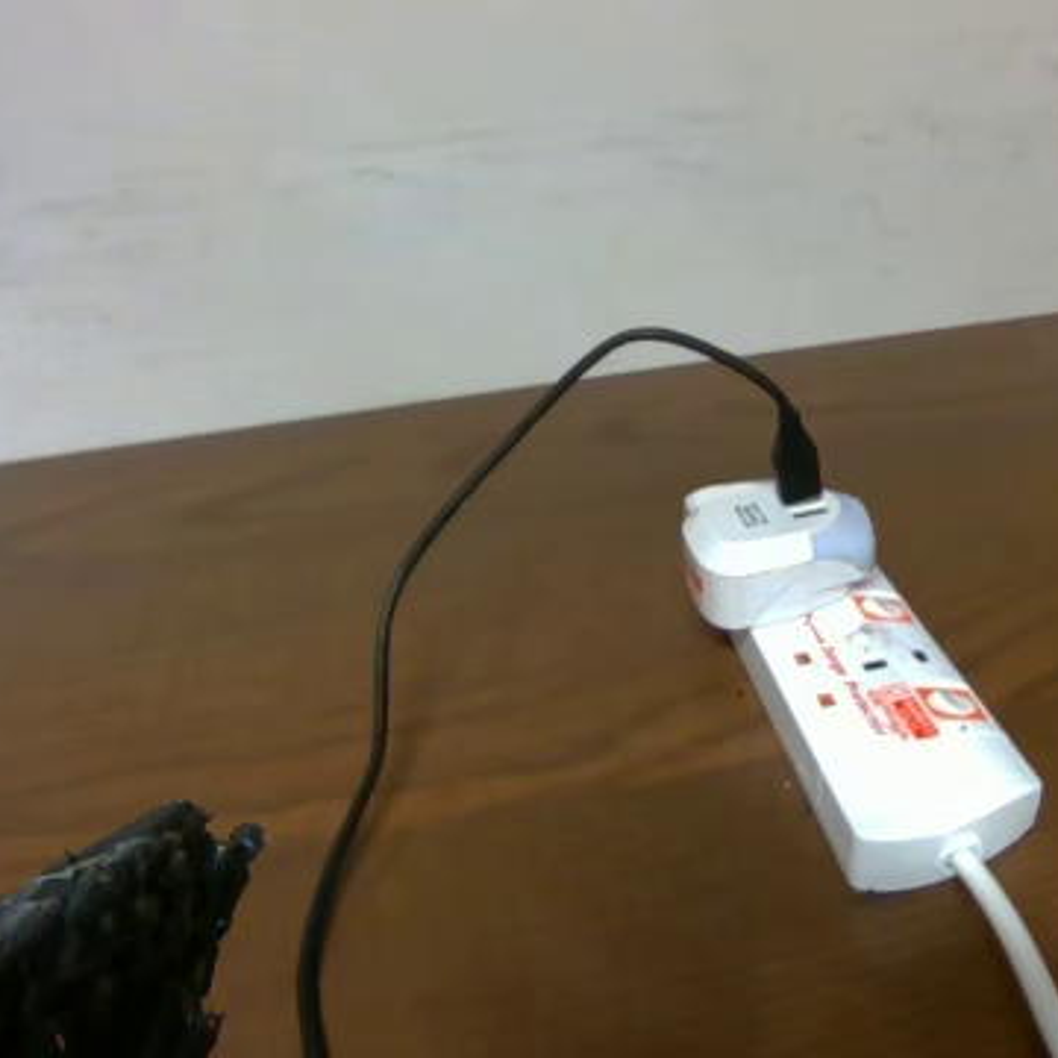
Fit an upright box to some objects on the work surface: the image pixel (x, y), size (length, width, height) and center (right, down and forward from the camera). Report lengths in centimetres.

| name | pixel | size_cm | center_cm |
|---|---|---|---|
| white power strip | [900, 762] | [10.4, 6.4, 3.0] | [11.3, 6.8, 30.1] |

